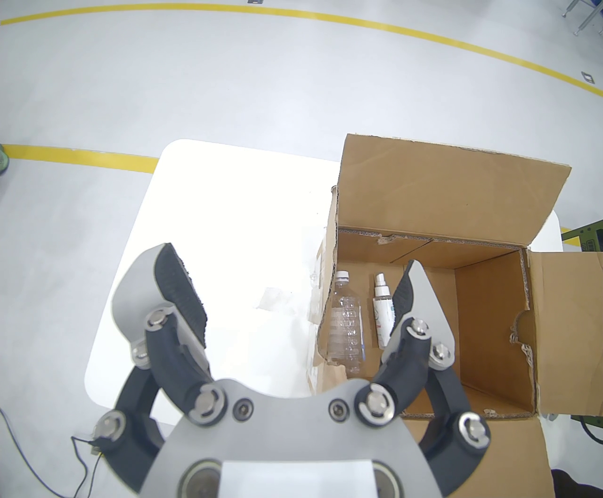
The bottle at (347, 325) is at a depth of 0.40 m.
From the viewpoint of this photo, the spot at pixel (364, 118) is 1.31 m away.
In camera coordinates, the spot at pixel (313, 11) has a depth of 1.55 m.
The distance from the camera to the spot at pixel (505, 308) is 0.34 m.
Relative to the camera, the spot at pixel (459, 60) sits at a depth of 1.47 m.
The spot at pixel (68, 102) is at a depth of 1.30 m.
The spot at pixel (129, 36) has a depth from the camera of 1.46 m.
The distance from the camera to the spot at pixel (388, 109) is 1.33 m.
